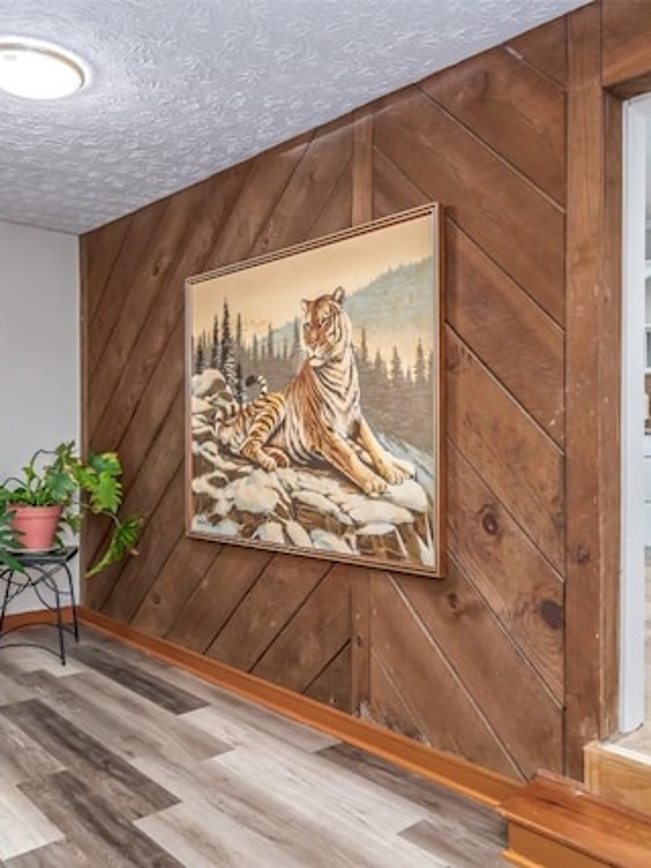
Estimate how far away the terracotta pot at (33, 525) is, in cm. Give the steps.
Edges: (10, 524), (60, 524)
True span ~ 25.8 cm
Span in the image = 60 - 10 = 50 px
Focal length ~ 690 px
Depth = focal length * true span / span in the image = 690 * 25.8 / 50 = 356.0 cm
